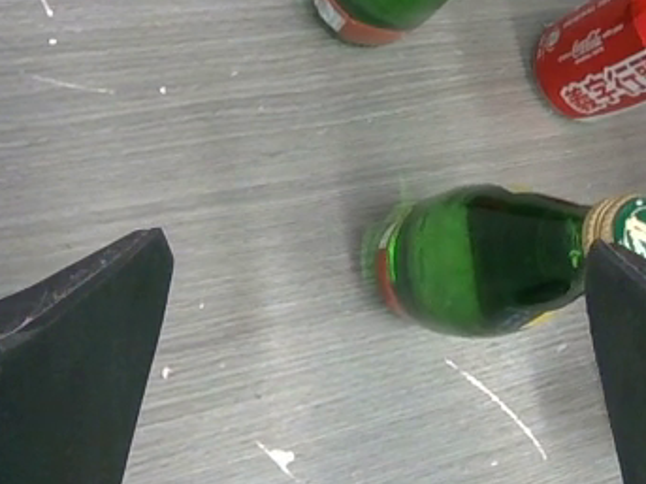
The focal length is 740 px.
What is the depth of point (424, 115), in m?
0.410
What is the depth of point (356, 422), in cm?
37.0
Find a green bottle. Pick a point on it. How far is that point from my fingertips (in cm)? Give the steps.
Where the fingertips would meet: pixel (375, 247), depth ≈ 14.9 cm
Green bottle: pixel (490, 258), depth ≈ 27.8 cm
Forward = object depth − fingertip depth = 27.8 − 14.9 = 12.9 cm
Right of the fingertips ≈ 4.1 cm
Down from the fingertips ≈ 1.9 cm
Total distance = √(forward² + right² + down²) = √(12.9² + 4.1² + 1.9²) = 13.7 cm
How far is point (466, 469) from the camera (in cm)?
38.3
